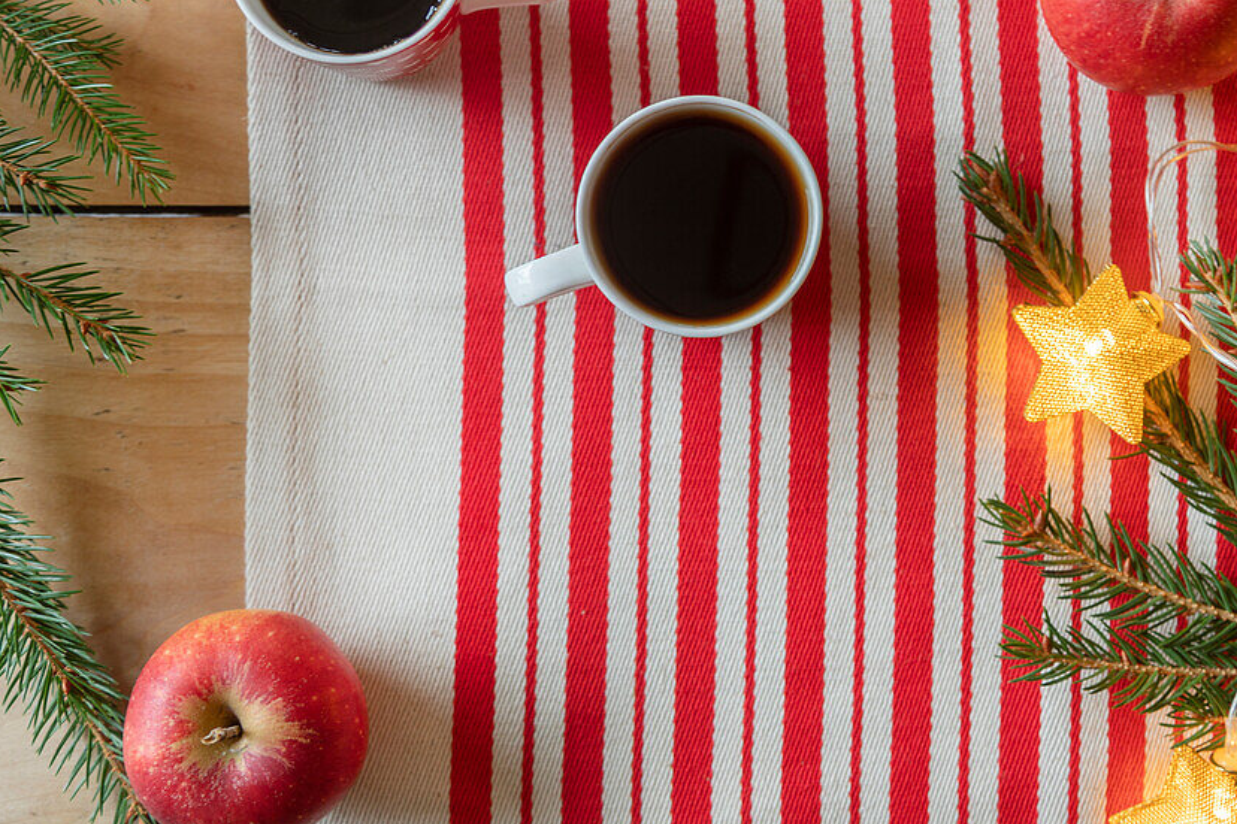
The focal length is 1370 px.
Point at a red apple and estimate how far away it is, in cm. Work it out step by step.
Pixel: (245, 729)
Edge pixels: (144, 800), (344, 657)
Span in the image = √((344 − 144)² + (800 − 657)²) = 246 px
Actual span ≈ 7.5 cm
Distance from the camera = focal length × actual span / span in the image = 1370 × 7.5 / 246 = 41.8 cm
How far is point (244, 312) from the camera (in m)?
0.46
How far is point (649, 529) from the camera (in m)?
0.46
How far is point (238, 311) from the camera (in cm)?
45.7
